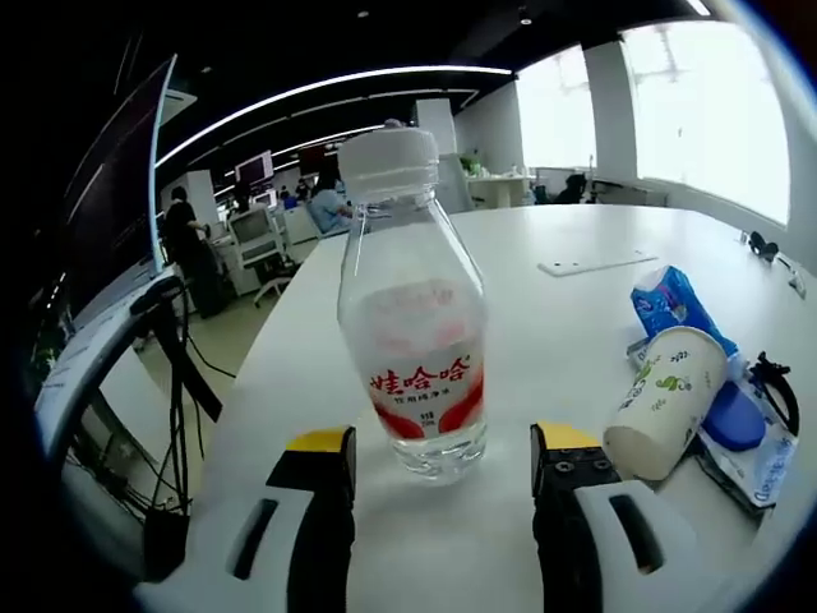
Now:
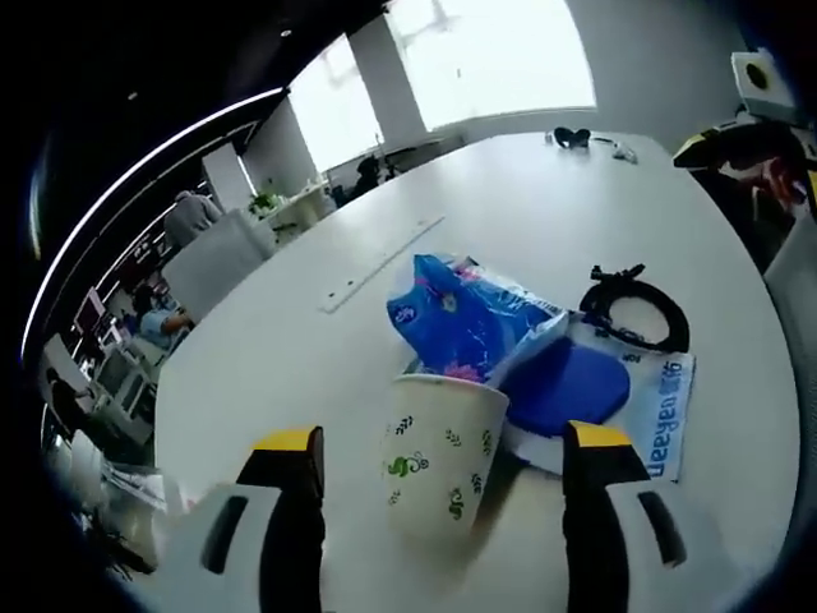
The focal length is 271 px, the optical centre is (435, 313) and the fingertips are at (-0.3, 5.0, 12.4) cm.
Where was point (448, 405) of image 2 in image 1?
[709, 357]
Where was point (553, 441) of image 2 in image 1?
[715, 444]
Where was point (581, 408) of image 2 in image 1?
[731, 433]
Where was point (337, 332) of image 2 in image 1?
[563, 296]
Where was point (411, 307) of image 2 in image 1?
[650, 302]
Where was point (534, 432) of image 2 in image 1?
[706, 431]
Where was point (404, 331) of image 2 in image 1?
[642, 316]
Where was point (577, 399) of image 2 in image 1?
[731, 426]
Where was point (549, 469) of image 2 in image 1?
[716, 462]
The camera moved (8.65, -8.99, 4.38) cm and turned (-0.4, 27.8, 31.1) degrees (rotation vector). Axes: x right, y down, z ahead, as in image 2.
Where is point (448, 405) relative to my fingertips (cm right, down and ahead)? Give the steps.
Same point in image 1: (709, 357)
Lens distortion: too large to triangulate
Depth ≈ 11.9 cm
Right of the camera ≈ 0.6 cm
Down from the camera ≈ 4.2 cm
Offset = (right, down, depth) - fingertips = (0.6, 4.2, 11.9) - (-0.3, 5.0, 12.4) = (0.9, -0.8, -0.5) cm
Is that point where the fingertips would close? yes
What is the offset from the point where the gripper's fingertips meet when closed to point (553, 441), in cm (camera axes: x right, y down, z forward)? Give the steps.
Same point in image 1: (715, 444)
Lens distortion: too large to triangulate
Depth ≈ 14.5 cm
Right of the camera ≈ 7.4 cm
Down from the camera ≈ 8.0 cm
Offset = (right, down, depth) - fingertips = (7.4, 8.0, 14.5) - (-0.3, 5.0, 12.4) = (7.7, 3.0, 2.1) cm
Is that point where the fingertips would close? no
